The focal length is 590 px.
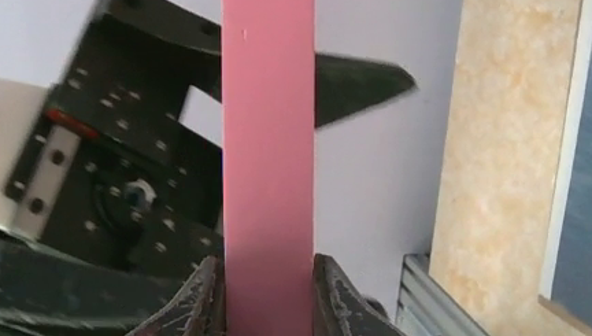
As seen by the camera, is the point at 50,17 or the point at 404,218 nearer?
the point at 50,17

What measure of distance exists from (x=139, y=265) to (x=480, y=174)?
48.5 cm

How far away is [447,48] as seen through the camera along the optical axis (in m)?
0.72

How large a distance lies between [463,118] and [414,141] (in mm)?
105

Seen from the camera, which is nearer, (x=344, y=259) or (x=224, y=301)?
(x=224, y=301)

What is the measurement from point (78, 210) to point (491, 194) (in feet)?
1.58

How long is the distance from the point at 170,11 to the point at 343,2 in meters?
0.46

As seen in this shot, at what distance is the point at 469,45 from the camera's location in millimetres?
640

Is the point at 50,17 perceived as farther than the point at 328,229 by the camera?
No

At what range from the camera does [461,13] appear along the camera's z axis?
2.320ft

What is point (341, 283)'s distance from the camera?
118 millimetres

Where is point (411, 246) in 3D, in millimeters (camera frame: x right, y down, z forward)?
(157, 106, 805)

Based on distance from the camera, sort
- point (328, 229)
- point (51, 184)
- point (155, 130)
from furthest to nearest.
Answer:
point (328, 229)
point (155, 130)
point (51, 184)

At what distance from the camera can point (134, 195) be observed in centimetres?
23.2

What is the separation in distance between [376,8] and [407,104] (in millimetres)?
123

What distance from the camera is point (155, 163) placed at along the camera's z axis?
0.23 meters

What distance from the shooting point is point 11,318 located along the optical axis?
0.559 ft

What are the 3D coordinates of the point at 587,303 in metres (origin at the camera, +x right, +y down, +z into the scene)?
(0.236, 0.110, 0.478)

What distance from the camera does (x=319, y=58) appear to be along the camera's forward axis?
0.22 metres

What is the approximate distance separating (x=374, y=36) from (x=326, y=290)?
0.61 meters

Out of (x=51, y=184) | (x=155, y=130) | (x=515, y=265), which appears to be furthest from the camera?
(x=515, y=265)

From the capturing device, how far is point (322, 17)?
0.67 metres

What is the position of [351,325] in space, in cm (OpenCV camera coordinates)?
(0.9, 2.5, 9.5)
